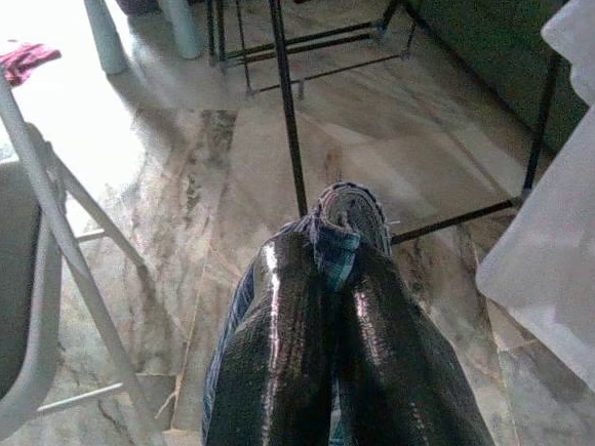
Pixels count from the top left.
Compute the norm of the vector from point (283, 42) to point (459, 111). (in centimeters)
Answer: 71.4 centimeters.
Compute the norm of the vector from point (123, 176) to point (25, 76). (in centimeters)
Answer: 54.1 centimeters.
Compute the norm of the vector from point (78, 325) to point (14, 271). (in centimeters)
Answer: 41.4 centimeters.
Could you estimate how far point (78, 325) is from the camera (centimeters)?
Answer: 80.0 centimeters.
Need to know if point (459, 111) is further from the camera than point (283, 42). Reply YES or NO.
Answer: YES.
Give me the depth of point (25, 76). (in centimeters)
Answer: 124.0 centimeters.
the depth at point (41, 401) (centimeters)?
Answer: 38.6 centimeters.
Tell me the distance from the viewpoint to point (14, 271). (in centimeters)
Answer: 43.4 centimeters.
